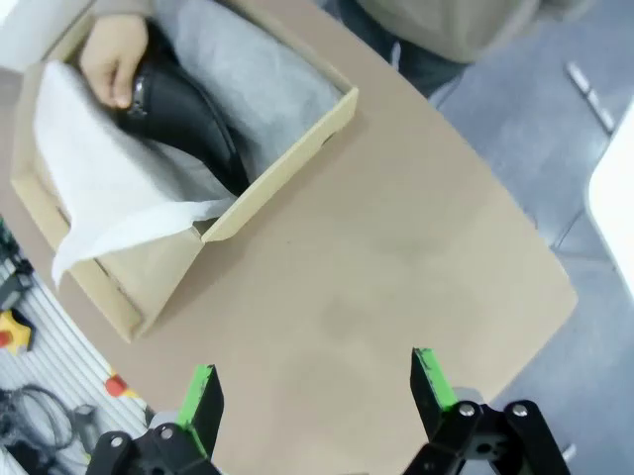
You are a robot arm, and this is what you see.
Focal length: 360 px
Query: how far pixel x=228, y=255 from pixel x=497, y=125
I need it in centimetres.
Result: 127.6 cm
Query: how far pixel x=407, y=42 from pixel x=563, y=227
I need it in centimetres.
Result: 116.8 cm
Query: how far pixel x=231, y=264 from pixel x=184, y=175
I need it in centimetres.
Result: 13.1 cm
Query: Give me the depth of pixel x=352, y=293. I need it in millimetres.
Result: 456 mm
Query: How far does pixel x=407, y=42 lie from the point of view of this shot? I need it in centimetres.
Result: 60.1 cm
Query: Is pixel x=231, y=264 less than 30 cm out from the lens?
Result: Nope
